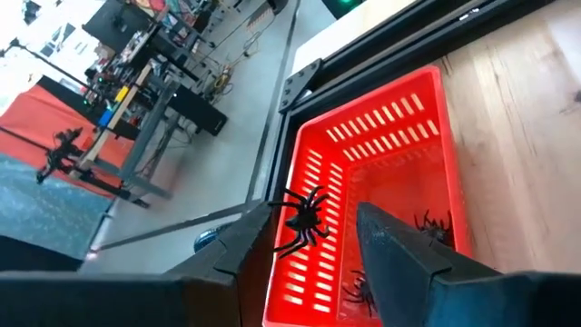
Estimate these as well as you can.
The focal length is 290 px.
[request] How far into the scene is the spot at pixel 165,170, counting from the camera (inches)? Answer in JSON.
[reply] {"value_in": 133.5}
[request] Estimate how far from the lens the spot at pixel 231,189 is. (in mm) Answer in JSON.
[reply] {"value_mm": 2231}
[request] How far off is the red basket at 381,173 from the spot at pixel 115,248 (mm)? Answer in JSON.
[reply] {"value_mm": 3996}
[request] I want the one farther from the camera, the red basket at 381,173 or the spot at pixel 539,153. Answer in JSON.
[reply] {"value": "red basket at 381,173"}
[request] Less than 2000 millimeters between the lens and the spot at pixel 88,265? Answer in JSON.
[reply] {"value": false}
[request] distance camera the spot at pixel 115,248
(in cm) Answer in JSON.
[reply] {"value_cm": 345.2}
